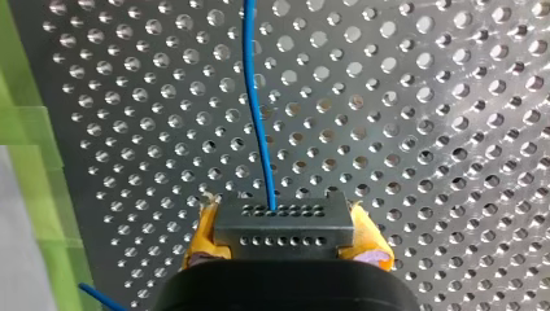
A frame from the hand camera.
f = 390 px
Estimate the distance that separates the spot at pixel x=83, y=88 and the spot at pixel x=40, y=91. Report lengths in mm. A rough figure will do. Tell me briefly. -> Straight line: 32 mm.
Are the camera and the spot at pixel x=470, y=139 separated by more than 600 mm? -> No
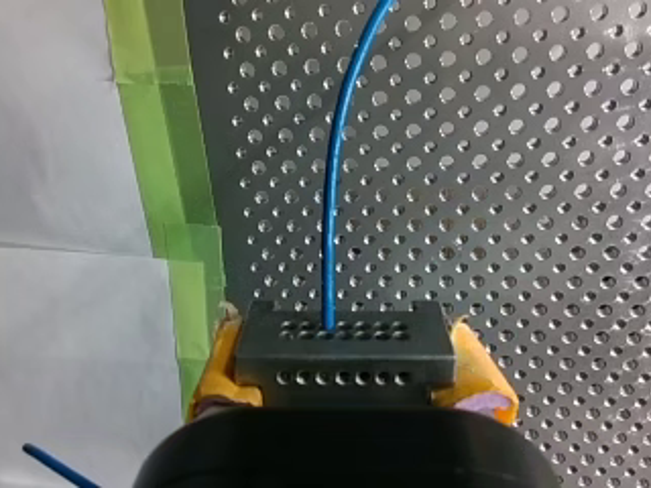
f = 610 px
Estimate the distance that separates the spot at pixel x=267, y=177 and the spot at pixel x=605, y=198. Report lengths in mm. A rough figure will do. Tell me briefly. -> Straight line: 209 mm.
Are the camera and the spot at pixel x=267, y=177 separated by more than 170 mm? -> Yes
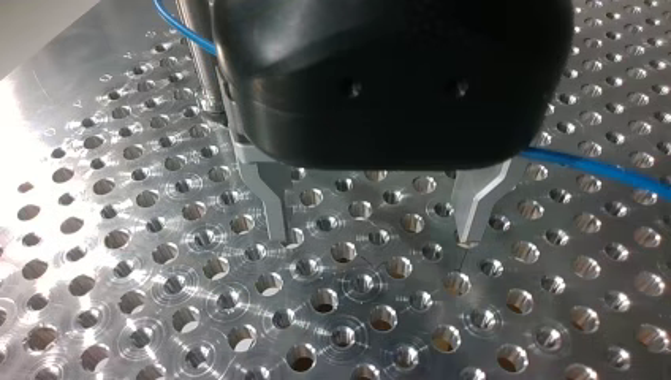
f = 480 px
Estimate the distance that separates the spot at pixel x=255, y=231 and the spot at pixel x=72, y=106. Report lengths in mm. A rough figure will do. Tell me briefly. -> Straight line: 118 mm.
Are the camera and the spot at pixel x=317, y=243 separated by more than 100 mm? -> Yes
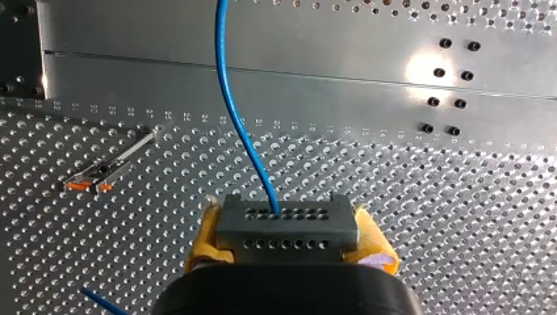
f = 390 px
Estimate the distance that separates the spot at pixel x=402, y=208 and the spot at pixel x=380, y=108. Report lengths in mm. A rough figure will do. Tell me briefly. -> Straight line: 125 mm.
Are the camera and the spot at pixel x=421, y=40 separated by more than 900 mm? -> No
